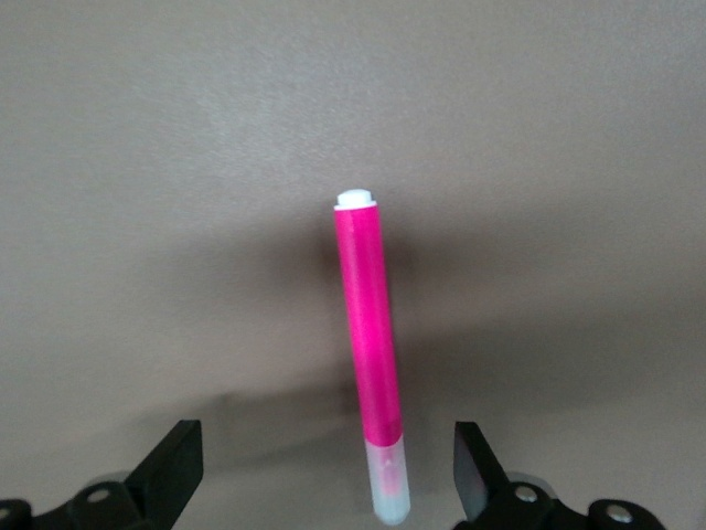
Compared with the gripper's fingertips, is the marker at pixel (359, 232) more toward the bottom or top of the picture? top
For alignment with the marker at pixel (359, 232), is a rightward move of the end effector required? yes
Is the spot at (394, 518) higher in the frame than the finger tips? no
